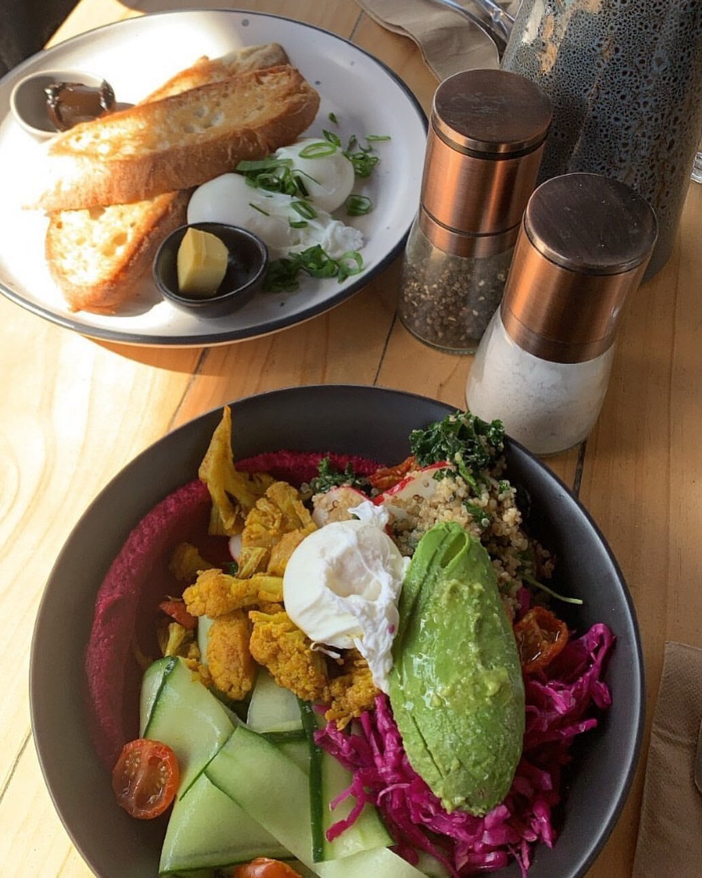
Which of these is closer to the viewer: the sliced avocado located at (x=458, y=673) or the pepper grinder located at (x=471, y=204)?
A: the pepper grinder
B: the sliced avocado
B: the sliced avocado
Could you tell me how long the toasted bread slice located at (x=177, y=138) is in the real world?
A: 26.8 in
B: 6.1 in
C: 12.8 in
B: 6.1 in
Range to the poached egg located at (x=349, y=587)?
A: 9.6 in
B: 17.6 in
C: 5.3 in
B: 17.6 in
